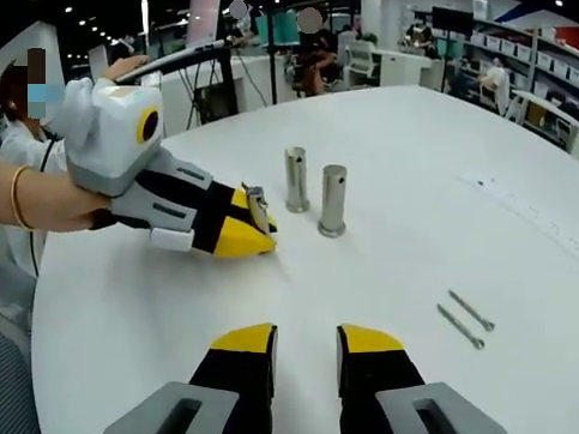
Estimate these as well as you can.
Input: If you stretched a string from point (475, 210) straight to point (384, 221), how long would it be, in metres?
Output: 0.128 metres
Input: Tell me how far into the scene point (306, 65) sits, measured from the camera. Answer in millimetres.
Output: 1974 millimetres
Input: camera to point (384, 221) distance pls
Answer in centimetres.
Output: 24.5 centimetres
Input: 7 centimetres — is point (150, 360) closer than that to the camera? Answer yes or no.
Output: no
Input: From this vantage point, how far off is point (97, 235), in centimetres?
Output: 25.3 centimetres
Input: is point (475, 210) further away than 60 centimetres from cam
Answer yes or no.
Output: no
